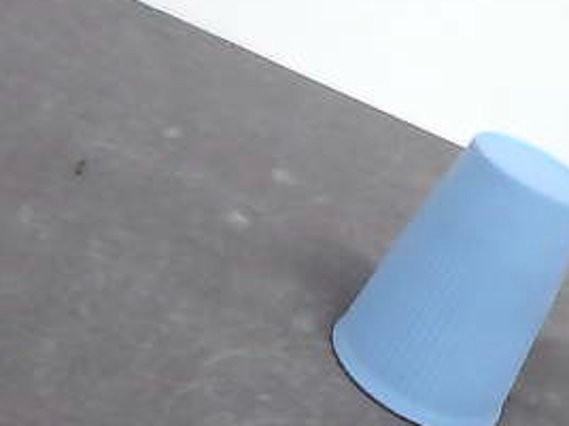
Operator: Is it the spot at pixel <98, 11> or the spot at pixel <345, 378> that's closer to the camera?
Robot: spot at pixel <345, 378>
Operator: what is distance between the upside-down cup at <459, 285> and the spot at pixel <143, 162>
Use meters. Round it. Digits only.
Robot: 0.20
Operator: Camera distance of the upside-down cup at <459, 285> in meters? Round it. Digits only.
Robot: 0.38
Operator: What's the depth of the spot at pixel <546, 376> in this frame in meters? Round it. Digits only.
Robot: 0.47
Operator: How far into the scene is the spot at pixel <166, 34>, counting from the camera in meters? Round it. Digits only.
Robot: 0.68
Operator: The spot at pixel <378, 210> or the spot at pixel <408, 367>: which one is nearer the camera?
Robot: spot at pixel <408, 367>
Operator: Find the depth of the spot at pixel <143, 162>. Use meters. Round it. Digits only.
Robot: 0.50
Operator: Report the point-to-point distance between the spot at pixel <98, 11> and the spot at pixel <408, 367>. Use meters. Round it. Digits only.
Robot: 0.38
